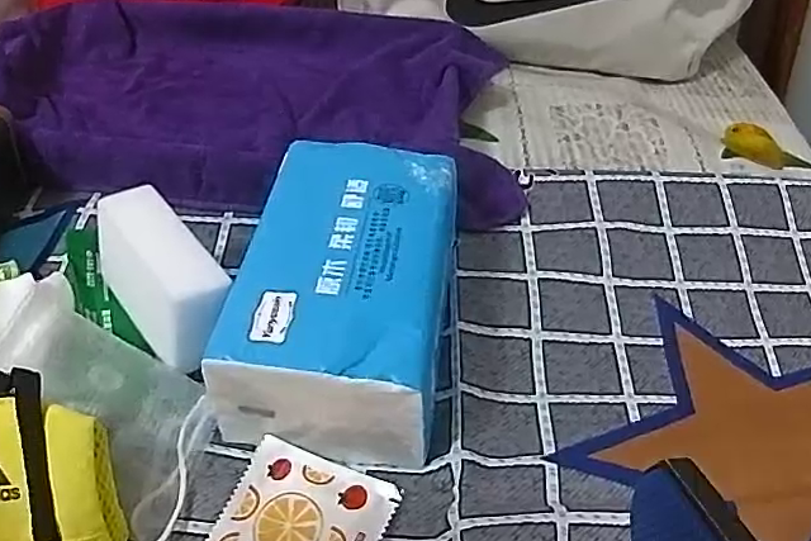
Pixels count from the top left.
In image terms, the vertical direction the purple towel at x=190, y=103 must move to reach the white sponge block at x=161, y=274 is down.
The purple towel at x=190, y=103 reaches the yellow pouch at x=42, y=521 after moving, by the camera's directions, 2 cm left, 20 cm down and 27 cm back.
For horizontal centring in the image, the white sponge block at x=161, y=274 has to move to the right.
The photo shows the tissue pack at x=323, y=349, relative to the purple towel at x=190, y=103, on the right.
